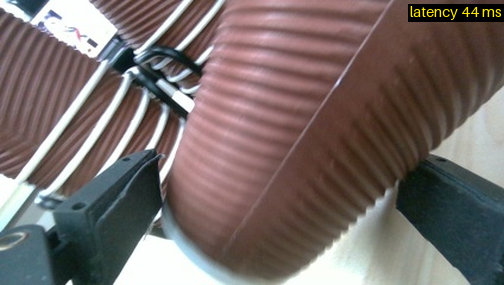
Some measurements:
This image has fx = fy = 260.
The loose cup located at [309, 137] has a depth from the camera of 7 cm.
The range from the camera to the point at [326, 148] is 7 cm.
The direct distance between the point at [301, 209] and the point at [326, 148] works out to 2 cm.
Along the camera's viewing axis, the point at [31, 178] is 13 cm out.
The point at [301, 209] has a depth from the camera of 8 cm.
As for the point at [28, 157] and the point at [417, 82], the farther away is the point at [28, 157].
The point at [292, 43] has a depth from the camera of 6 cm.
